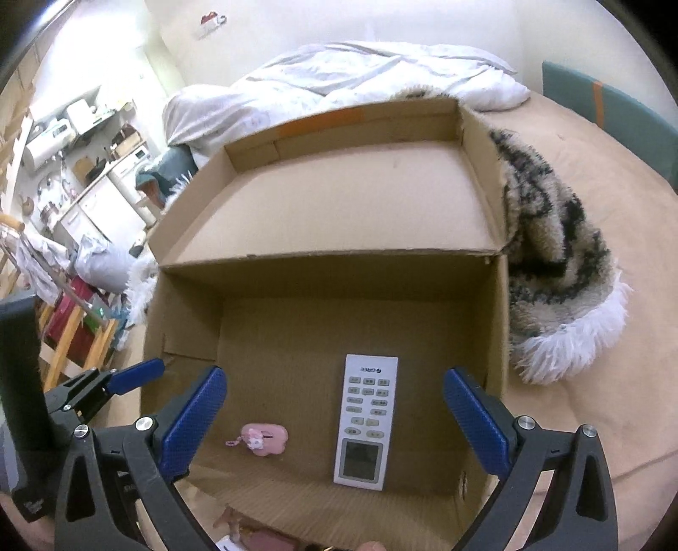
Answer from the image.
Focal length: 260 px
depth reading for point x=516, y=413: 18.0 centimeters
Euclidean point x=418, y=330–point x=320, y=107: 77.3 centimeters
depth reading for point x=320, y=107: 66.7 centimeters
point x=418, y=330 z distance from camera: 21.9 centimeters
